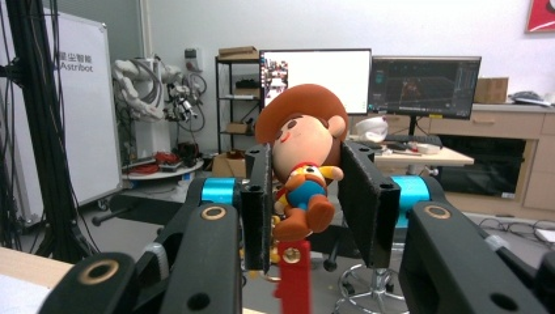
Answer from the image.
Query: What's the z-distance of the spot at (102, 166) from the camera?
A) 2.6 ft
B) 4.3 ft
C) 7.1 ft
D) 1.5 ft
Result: C
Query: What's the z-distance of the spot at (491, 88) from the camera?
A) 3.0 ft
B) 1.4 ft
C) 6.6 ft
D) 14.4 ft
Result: C
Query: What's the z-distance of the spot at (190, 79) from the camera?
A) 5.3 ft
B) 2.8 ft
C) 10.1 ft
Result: C
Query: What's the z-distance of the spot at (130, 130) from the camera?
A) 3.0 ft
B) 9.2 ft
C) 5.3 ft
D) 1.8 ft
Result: B
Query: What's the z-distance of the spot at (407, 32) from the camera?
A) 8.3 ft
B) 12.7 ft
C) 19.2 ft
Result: A
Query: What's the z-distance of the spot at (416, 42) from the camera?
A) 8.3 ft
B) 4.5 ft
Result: A
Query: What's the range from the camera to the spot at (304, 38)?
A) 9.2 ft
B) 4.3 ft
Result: A
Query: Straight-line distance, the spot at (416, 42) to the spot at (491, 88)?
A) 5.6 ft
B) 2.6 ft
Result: B
